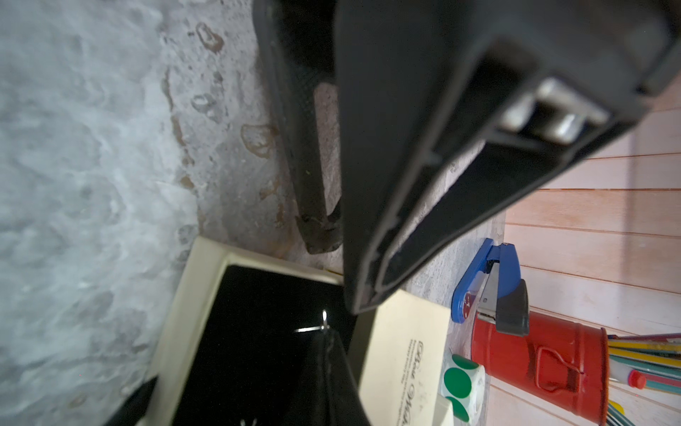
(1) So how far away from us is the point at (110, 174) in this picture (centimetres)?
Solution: About 6.5 cm
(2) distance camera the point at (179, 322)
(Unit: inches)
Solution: About 2.8 in
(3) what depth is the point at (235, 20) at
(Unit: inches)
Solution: About 3.4 in
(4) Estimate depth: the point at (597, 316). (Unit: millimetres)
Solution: About 372 mm
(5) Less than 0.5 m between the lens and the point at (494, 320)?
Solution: Yes
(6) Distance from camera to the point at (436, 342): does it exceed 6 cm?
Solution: Yes
